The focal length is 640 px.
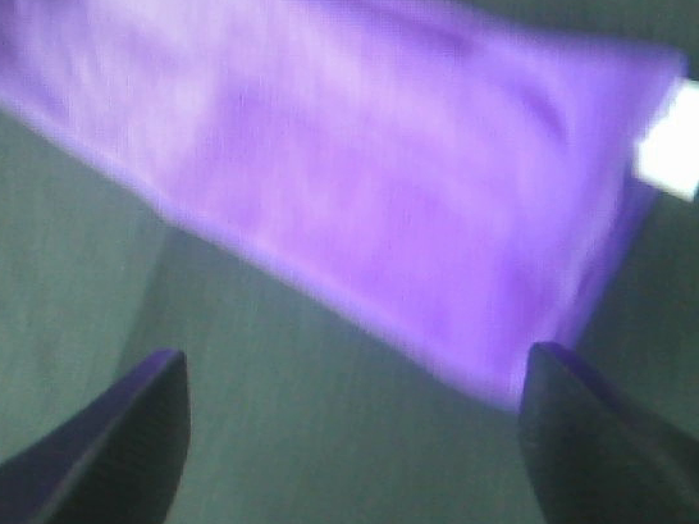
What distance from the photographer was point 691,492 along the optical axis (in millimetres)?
72

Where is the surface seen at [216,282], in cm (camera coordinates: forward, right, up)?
(27.8, -5.7, -0.9)

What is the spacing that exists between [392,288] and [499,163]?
2.41 inches

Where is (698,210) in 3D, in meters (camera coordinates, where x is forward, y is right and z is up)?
(0.201, 0.109, 0.016)

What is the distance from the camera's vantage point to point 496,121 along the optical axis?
225 millimetres

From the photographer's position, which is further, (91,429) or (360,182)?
(360,182)

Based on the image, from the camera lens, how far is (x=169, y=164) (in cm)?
27.4

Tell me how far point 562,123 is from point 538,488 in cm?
13.9

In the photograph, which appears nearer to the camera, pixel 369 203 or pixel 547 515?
pixel 547 515

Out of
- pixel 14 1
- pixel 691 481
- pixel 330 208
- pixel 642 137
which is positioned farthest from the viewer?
pixel 14 1

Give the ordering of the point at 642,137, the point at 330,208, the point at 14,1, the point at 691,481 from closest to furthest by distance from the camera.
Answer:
the point at 691,481 < the point at 642,137 < the point at 330,208 < the point at 14,1

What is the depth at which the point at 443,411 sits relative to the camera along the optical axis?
241 mm

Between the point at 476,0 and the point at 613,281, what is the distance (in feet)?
0.361

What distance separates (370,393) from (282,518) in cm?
6.8

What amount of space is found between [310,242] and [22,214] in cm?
16.5

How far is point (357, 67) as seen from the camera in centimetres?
24.2

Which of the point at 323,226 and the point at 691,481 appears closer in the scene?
the point at 691,481

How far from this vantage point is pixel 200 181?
0.270 m

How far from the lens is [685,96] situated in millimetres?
202

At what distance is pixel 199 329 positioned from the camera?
0.284 meters

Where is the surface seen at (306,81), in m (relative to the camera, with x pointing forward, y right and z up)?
(0.252, -0.017, 0.072)

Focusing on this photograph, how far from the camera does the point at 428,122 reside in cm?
23.4

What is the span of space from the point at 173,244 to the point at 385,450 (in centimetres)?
12.7
